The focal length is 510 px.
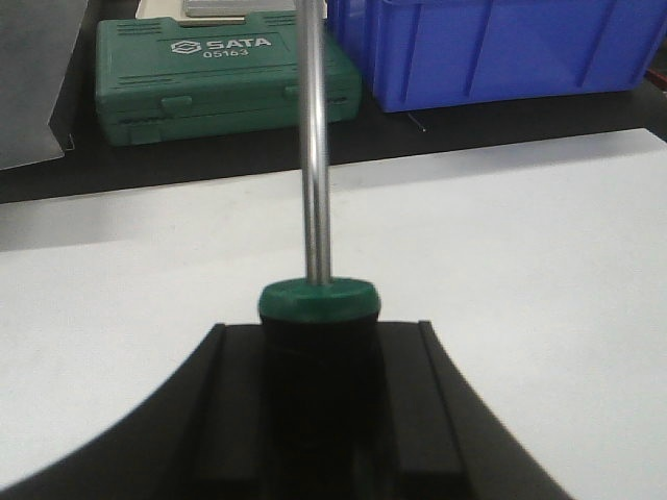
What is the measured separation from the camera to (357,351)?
0.352 feet

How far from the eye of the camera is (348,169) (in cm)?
71.2

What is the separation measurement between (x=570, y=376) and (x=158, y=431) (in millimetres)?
478

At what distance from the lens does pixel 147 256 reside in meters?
0.566

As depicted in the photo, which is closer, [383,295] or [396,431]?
[396,431]

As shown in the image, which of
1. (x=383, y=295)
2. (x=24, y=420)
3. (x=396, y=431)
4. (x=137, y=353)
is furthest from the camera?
(x=383, y=295)

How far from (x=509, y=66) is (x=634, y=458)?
539mm

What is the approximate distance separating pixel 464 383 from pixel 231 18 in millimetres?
1023

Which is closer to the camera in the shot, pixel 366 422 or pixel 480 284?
pixel 366 422

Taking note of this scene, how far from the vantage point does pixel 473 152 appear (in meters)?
0.755

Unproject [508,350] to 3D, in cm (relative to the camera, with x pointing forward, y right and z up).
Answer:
(48.8, 17.5, -11.6)

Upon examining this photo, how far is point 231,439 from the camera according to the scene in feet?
0.245

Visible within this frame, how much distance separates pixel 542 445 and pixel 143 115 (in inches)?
21.84

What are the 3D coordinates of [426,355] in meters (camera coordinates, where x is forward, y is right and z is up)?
(0.099, 0.020, -0.025)

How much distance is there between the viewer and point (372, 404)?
0.090 meters

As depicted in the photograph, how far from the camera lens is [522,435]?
16.63 inches

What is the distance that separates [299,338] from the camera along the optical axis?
105 millimetres

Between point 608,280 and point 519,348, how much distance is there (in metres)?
0.155

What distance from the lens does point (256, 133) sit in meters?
0.706

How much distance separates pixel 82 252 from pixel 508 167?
0.560 m

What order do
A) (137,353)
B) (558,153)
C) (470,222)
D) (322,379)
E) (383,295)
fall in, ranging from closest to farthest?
(322,379) → (137,353) → (383,295) → (470,222) → (558,153)

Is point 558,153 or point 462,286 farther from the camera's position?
point 558,153

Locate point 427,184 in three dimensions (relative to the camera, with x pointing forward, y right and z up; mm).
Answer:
(690, 142, 57)
